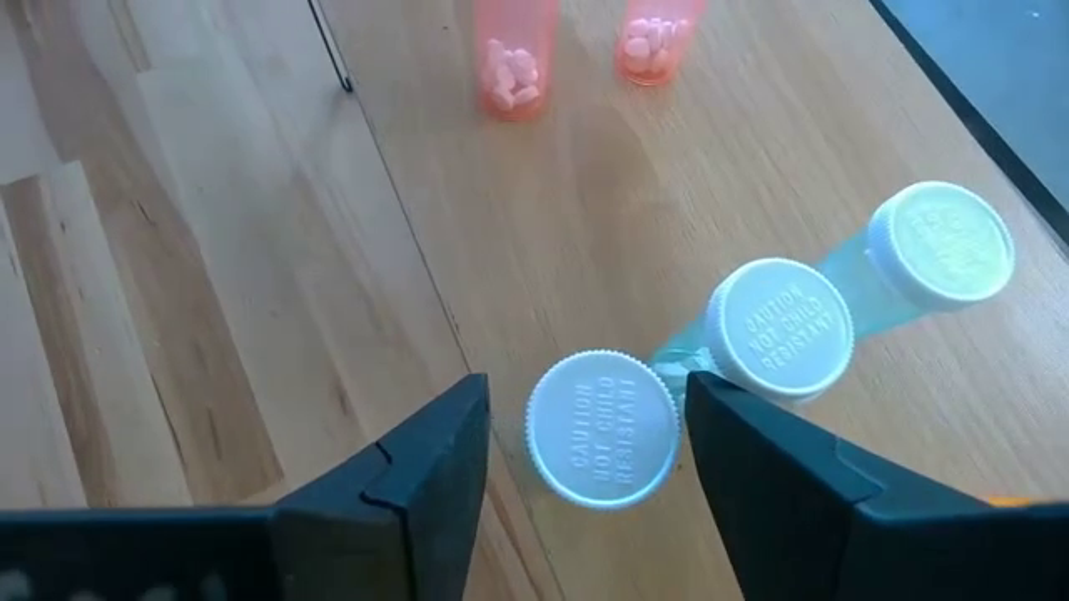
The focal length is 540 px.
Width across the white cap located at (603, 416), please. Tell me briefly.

I'd estimate 2.6 centimetres.

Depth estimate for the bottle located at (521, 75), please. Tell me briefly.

Somewhere near 16.9 centimetres.

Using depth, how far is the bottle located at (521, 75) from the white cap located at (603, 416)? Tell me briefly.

Roughly 11.9 centimetres in a straight line.

